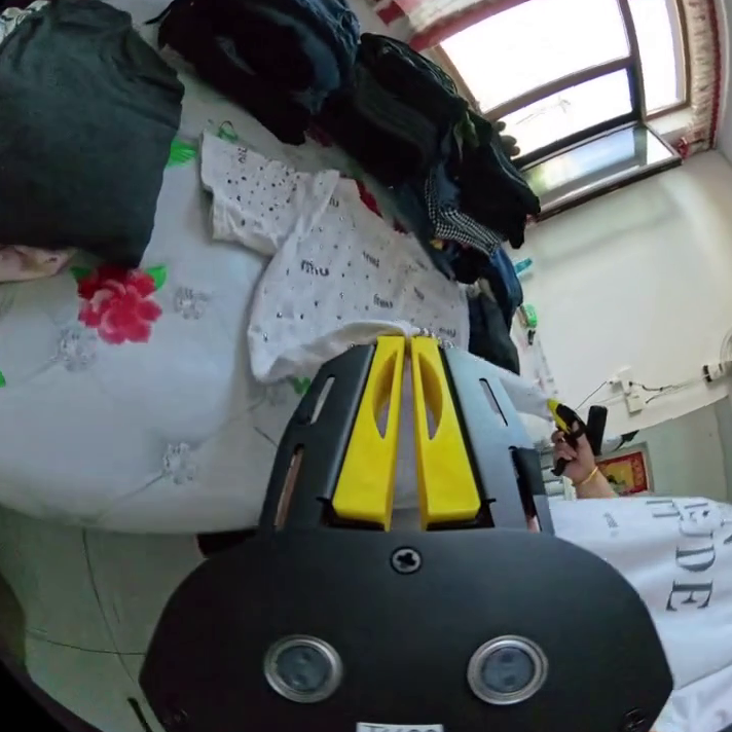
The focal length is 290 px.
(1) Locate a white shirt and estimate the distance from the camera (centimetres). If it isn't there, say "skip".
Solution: column 348, row 278, 46.6 cm
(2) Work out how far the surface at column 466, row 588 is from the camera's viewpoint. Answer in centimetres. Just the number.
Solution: 4.3
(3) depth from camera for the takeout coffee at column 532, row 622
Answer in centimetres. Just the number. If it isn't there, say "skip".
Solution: skip
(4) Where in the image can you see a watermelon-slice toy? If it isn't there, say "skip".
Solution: skip
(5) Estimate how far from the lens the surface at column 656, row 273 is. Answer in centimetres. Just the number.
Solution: 135.2
